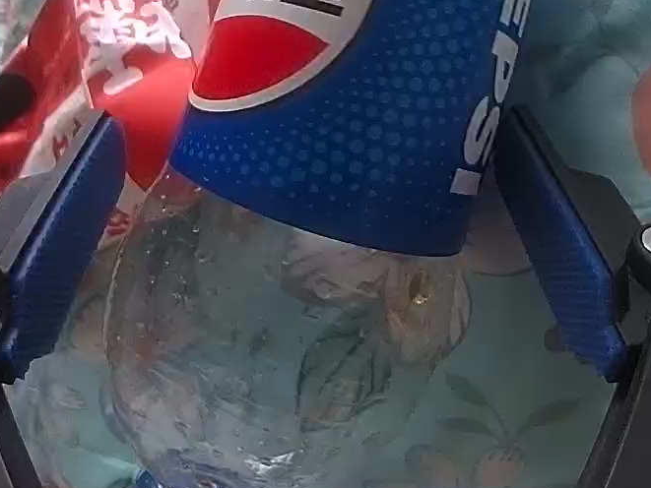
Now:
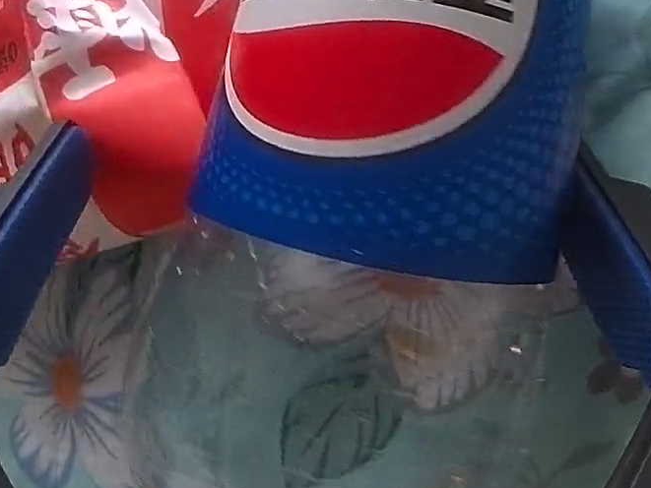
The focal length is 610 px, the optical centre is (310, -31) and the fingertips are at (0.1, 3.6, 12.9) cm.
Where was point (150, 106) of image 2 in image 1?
[168, 97]
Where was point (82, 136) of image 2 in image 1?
[116, 125]
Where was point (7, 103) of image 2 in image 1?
[69, 106]
